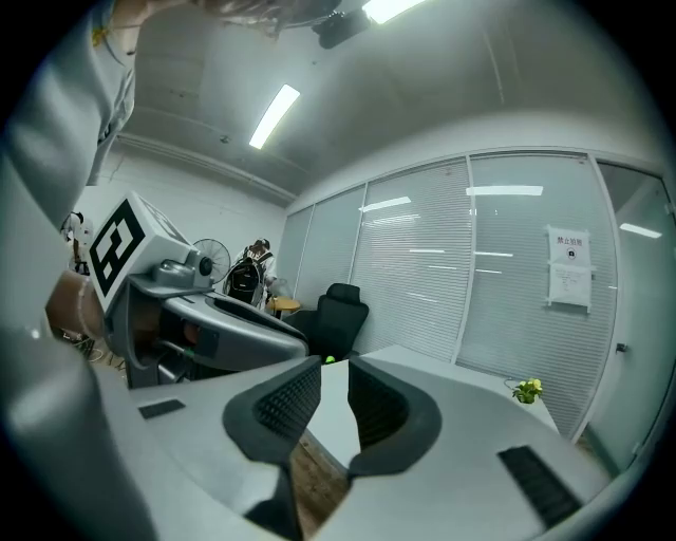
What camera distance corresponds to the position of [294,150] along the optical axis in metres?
2.426

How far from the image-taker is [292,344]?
0.359 ft

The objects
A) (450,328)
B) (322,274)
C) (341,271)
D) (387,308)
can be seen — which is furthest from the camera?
(322,274)

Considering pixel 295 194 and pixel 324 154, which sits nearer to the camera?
pixel 324 154

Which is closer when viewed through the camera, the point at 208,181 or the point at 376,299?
the point at 376,299

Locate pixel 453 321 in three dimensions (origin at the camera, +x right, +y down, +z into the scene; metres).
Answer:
(0.760, 0.321, 0.897)

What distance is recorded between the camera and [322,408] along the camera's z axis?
387 millimetres

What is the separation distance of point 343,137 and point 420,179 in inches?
66.15

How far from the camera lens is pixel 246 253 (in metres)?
1.272

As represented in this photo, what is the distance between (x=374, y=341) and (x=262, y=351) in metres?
1.346

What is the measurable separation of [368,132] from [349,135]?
38.4 centimetres

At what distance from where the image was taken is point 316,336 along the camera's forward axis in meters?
1.398

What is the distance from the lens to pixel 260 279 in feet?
3.972

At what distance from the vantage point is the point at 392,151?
1475mm

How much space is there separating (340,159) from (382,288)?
204.8cm

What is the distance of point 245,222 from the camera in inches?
101.50

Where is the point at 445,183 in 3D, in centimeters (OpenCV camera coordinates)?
(87.2, -73.5, 106.0)
